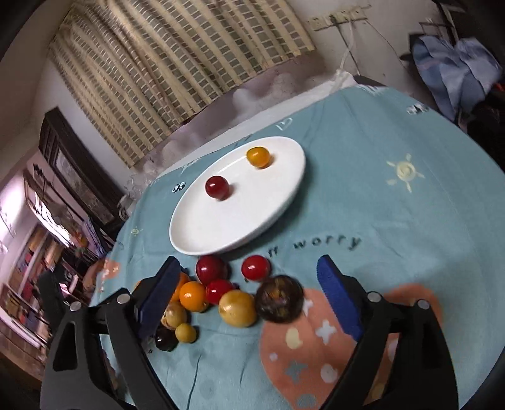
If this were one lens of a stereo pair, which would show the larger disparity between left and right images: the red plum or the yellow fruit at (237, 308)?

the yellow fruit

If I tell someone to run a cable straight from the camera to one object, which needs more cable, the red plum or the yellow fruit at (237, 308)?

the red plum

